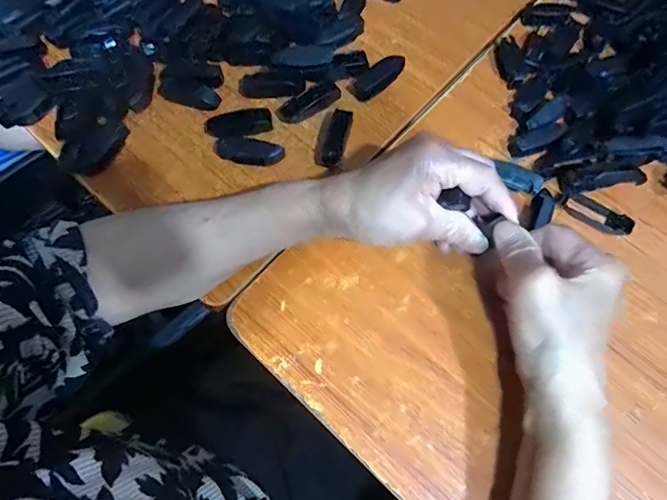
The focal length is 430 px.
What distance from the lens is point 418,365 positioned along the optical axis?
0.31m

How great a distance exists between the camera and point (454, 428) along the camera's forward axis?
297 millimetres

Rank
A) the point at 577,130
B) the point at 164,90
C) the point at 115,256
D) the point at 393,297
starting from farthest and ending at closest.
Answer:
the point at 164,90 → the point at 577,130 → the point at 393,297 → the point at 115,256

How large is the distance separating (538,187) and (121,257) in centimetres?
31.8

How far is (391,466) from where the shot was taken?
291mm

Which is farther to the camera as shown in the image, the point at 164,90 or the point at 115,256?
the point at 164,90

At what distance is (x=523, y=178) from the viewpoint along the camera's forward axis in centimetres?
34.9

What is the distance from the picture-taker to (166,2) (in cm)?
42.6

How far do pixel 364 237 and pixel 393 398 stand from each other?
4.54 inches

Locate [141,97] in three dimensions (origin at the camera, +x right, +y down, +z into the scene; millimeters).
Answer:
(-177, -140, 398)

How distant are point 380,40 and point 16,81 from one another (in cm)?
34.8

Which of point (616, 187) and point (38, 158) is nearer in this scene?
point (616, 187)

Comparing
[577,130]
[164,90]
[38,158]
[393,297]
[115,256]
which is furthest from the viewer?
[38,158]

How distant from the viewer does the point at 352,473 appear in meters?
0.39

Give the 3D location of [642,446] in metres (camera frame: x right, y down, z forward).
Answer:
(0.211, 0.135, 0.296)

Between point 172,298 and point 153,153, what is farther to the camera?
point 153,153

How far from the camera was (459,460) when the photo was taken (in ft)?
0.95

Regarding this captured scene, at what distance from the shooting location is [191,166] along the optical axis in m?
0.37

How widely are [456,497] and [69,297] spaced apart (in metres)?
0.28

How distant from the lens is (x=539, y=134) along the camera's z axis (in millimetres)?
361

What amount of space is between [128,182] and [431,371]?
29.4 cm

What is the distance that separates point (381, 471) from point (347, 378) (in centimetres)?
6.4

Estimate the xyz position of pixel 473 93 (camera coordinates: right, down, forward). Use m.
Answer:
(0.128, -0.143, 0.396)
